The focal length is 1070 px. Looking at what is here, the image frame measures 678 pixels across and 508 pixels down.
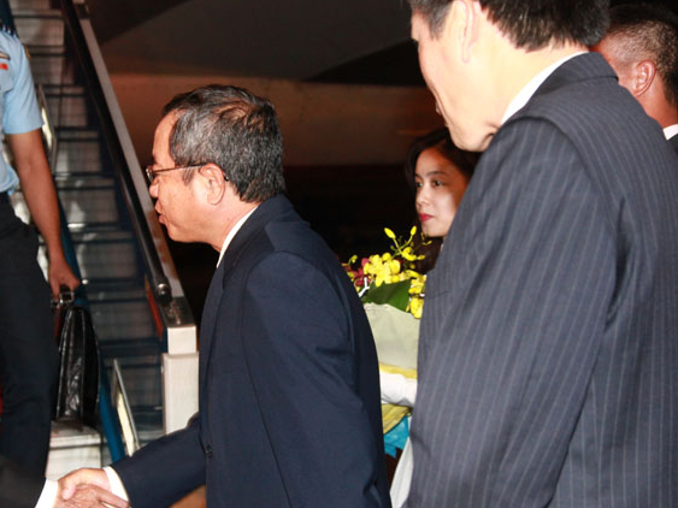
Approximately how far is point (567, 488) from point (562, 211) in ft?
1.14

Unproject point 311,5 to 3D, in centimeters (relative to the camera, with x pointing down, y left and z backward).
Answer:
(-305, 35, -1324)

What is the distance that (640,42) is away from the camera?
2447 mm

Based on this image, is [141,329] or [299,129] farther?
[299,129]

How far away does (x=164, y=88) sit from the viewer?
12.9 meters

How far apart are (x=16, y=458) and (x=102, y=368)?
708 mm

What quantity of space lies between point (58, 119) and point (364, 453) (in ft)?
11.3

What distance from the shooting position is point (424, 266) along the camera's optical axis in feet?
10.0

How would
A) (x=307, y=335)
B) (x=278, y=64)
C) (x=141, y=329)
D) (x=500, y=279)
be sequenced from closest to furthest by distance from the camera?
(x=500, y=279)
(x=307, y=335)
(x=141, y=329)
(x=278, y=64)

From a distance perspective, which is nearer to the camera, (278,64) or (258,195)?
(258,195)

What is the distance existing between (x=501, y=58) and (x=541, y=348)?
1.34 ft

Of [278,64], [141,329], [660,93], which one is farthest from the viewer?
[278,64]

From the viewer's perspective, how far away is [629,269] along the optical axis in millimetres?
1335

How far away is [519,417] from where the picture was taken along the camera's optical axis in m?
1.30

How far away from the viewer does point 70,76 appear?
4.78 metres

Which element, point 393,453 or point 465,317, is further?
point 393,453

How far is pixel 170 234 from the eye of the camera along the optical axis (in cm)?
227

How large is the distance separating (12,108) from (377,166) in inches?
386

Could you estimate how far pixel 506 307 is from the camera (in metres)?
1.31

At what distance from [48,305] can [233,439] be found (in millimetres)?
1780

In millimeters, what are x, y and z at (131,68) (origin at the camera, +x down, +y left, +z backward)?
(-2282, 2537, -12999)

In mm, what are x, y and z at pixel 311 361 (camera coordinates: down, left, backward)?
(193, 50, -1912)

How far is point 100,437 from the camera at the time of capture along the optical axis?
419cm
